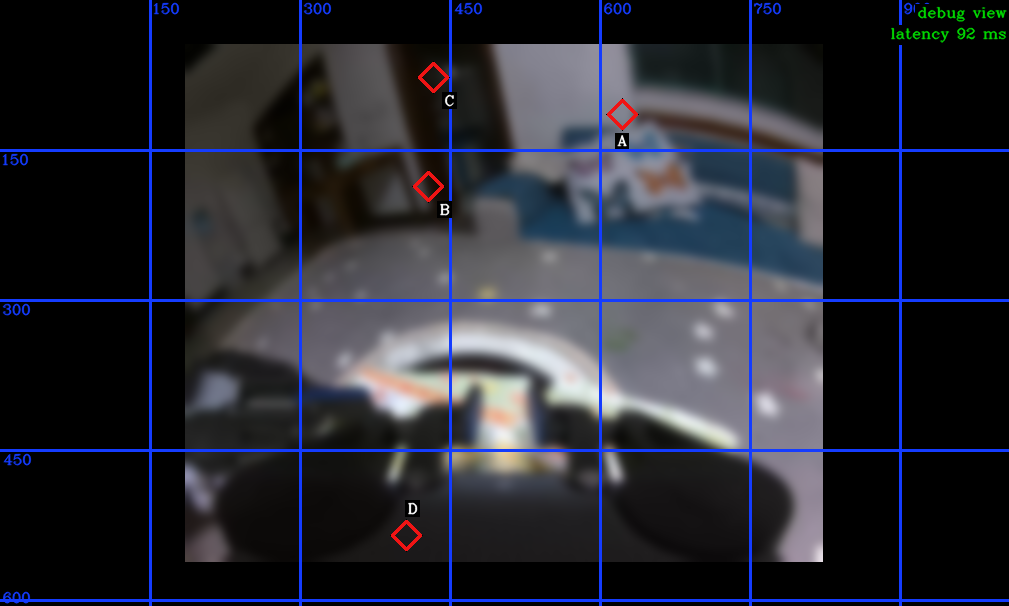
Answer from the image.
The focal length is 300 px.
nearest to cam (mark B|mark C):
mark B
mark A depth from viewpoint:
1.29 m
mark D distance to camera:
0.04 m
